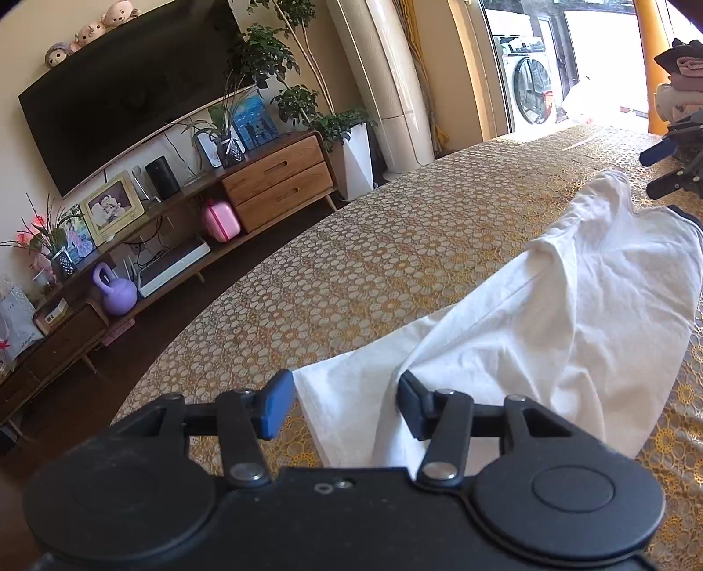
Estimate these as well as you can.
**Check if the spot at pixel (178, 176) is closer to camera than the spot at pixel (291, 306).
[A] Yes
[B] No**
B

**Please verify whether the lens is less than 530 mm from the spot at pixel (269, 68).
[A] No
[B] Yes**
A

**Can you tell how much farther the camera is from the spot at pixel (227, 29) than from the spot at pixel (315, 429)?
[A] 3137 mm
[B] 503 mm
[C] 926 mm
[D] 1704 mm**
C

**Is the spot at pixel (141, 359) farther from the camera than the spot at pixel (331, 427), or is it the other way around?
[A] the spot at pixel (141, 359)
[B] the spot at pixel (331, 427)**
A

